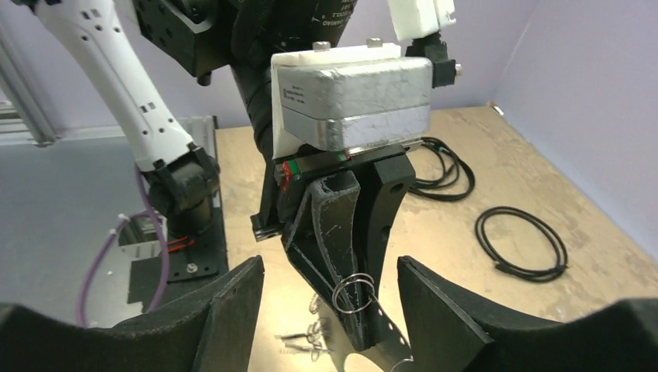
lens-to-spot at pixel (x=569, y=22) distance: 70.2 centimetres
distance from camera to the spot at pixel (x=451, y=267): 53.3 centimetres
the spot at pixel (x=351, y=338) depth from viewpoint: 20.2 centimetres
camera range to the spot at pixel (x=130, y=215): 52.9 centimetres
